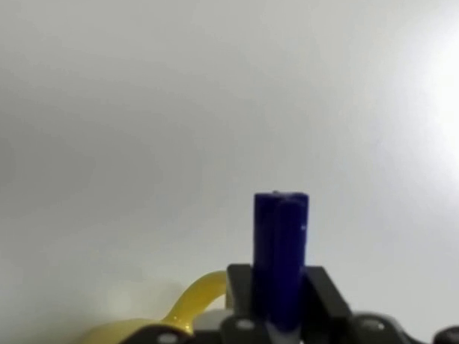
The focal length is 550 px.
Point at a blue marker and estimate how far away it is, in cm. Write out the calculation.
Position in the image: (276, 263)
Edge pixels: (252, 278), (302, 280)
Size in the image = √((302 - 252)² + (280 - 278)²) = 50 px
Actual size ≈ 1.4 cm
Depth = focal length × actual size / size in the image = 550 × 1.4 / 50 = 15.4 cm
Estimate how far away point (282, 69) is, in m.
0.326
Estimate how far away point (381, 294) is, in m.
0.380
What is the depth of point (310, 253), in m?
0.348
